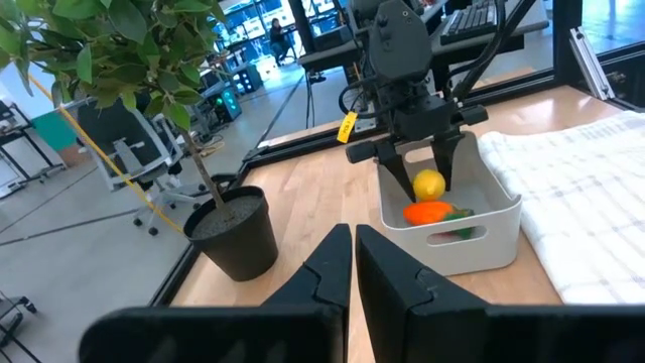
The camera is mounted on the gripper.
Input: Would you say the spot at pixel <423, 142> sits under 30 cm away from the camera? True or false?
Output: False
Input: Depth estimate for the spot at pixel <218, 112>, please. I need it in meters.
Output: Looks like 4.754 m.
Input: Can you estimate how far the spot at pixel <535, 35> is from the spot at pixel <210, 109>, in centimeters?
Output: 443.3 cm
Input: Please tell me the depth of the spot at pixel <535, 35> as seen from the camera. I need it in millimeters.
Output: That's 917 mm.
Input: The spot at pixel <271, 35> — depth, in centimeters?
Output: Its depth is about 474.5 cm.
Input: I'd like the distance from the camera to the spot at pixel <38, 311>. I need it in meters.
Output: 2.210 m from the camera.
